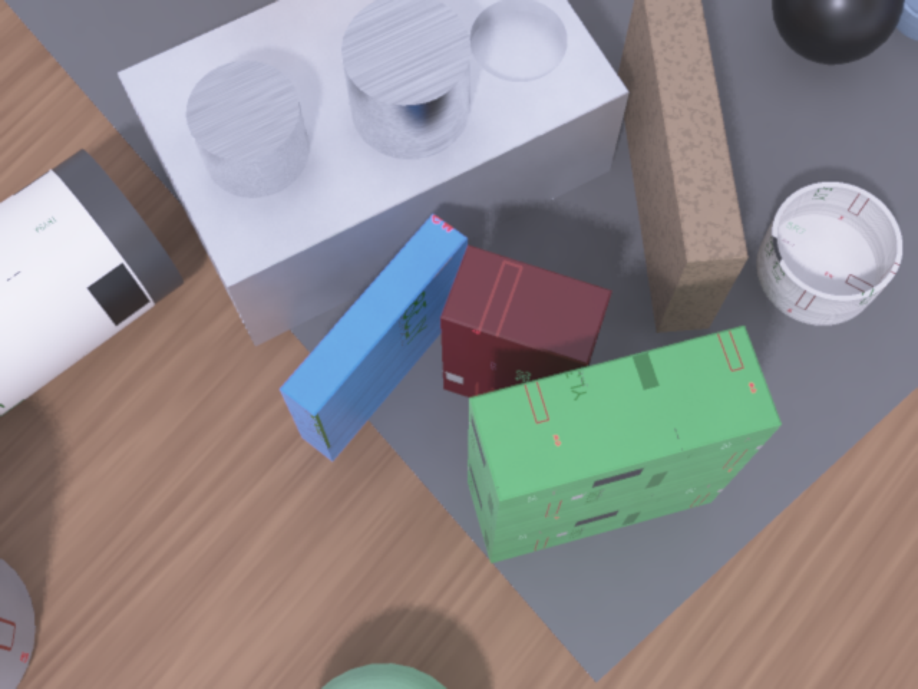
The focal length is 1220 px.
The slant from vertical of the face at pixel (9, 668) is 0°.
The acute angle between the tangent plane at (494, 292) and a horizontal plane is 0°.
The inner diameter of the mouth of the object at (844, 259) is 4.9 cm.
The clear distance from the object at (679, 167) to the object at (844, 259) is 2.5 cm.
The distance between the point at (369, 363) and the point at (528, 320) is 6.5 cm.
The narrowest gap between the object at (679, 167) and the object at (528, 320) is 3.3 cm.
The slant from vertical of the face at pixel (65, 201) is 84°.
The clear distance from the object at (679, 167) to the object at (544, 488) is 4.1 cm.
